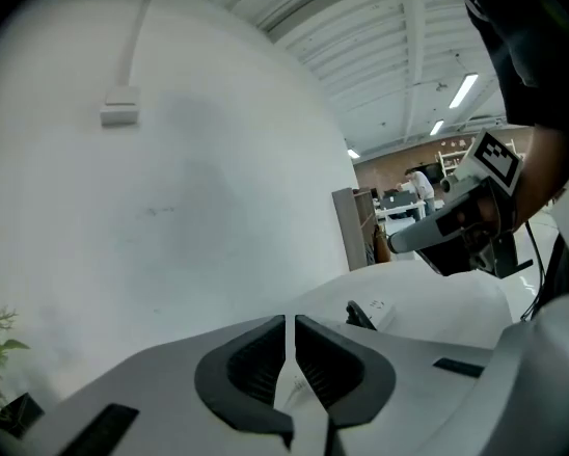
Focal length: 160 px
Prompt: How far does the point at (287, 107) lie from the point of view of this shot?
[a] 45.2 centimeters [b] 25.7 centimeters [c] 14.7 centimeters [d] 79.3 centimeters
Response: d

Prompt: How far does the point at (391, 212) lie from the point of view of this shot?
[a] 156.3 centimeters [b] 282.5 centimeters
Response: b

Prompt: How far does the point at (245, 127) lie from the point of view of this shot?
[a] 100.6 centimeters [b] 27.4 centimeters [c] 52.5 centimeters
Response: c

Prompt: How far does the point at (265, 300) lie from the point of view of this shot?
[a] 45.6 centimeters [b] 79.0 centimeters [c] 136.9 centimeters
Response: a

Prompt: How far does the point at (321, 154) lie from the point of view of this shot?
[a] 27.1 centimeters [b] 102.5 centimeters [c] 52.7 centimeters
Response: b

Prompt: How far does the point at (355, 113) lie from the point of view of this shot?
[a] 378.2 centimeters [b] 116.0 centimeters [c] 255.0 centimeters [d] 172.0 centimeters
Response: c

